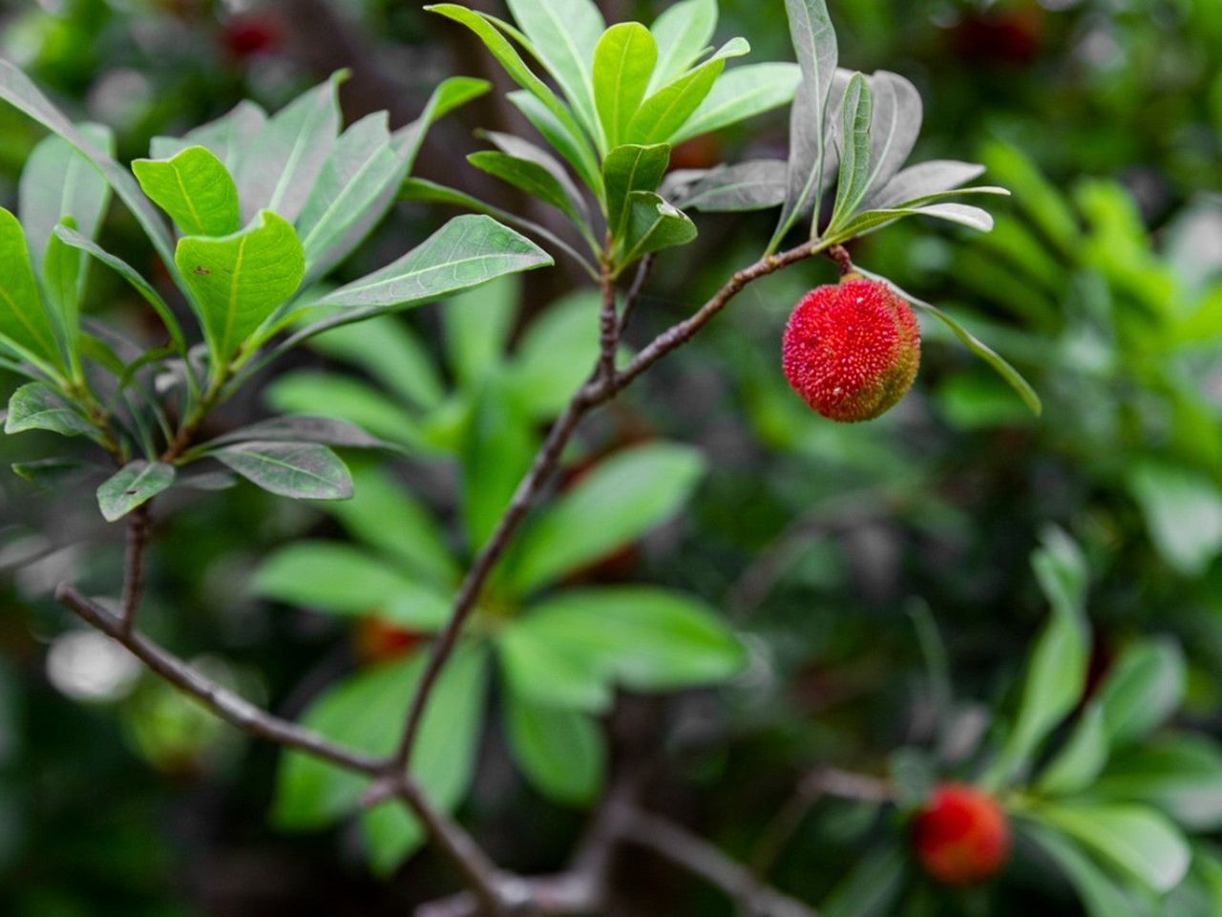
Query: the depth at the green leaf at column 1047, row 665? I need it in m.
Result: 0.452
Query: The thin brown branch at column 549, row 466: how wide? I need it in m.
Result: 0.003
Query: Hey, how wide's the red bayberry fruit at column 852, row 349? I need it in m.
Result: 0.023
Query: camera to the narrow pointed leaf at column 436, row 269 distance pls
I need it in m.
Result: 0.280
